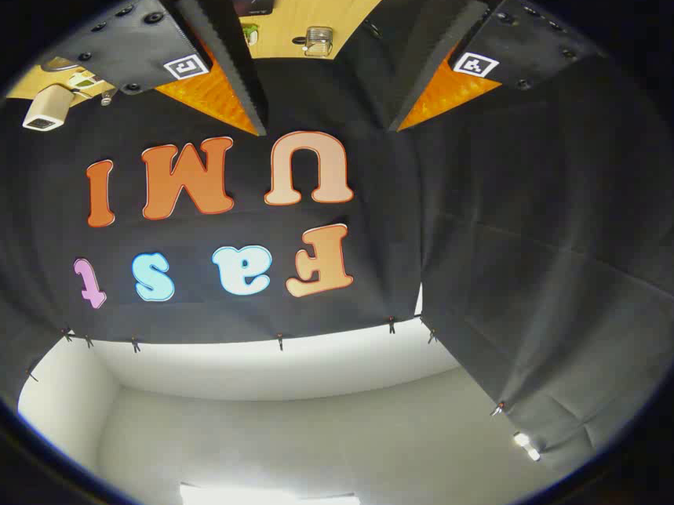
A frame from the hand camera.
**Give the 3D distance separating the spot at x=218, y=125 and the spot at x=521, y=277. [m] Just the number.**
1.031

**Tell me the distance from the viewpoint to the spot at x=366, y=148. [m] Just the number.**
0.814

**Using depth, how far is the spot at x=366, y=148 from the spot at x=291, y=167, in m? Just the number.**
0.283

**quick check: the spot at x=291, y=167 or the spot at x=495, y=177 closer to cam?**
spot at x=495, y=177

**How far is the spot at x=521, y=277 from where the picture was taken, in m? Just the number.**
0.545

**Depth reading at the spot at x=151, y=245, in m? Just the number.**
0.720

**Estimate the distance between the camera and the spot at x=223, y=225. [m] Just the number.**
0.764

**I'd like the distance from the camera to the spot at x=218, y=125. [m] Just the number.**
0.636

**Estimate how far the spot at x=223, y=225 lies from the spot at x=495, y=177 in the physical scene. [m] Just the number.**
0.852

